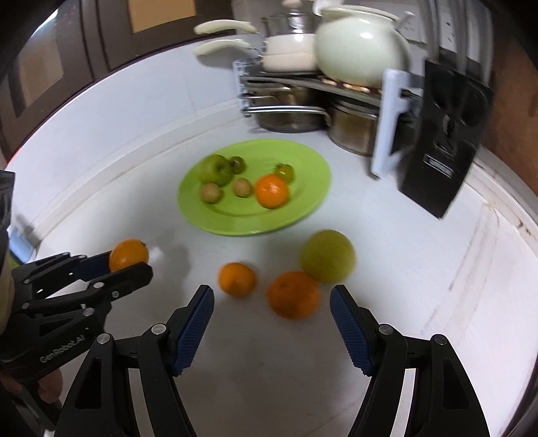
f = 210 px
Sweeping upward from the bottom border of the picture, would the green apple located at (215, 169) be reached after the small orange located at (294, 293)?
yes
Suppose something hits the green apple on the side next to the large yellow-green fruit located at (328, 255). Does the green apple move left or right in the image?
left
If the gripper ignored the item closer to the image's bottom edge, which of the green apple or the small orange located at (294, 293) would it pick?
the green apple
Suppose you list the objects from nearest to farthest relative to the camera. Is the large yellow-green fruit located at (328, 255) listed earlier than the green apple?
yes
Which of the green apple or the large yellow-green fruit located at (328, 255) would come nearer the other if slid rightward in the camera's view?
the green apple
